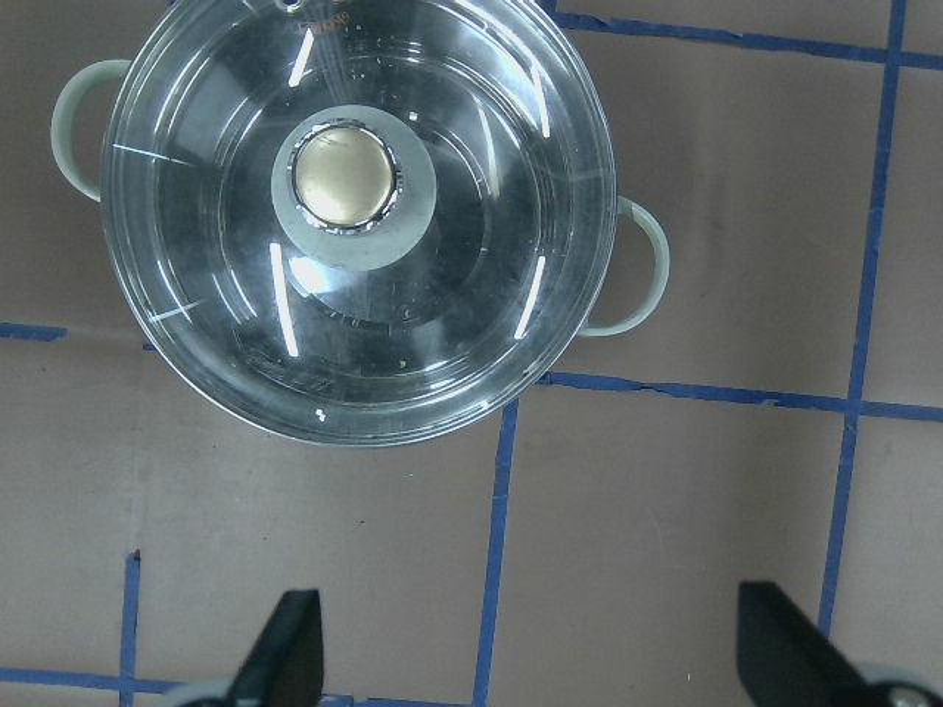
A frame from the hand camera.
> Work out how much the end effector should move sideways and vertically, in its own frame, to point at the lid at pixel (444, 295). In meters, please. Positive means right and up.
[-0.031, 0.064]
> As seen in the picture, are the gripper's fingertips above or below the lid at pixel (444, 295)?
below
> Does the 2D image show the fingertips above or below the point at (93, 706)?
above
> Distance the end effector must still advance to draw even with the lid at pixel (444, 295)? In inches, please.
10.2
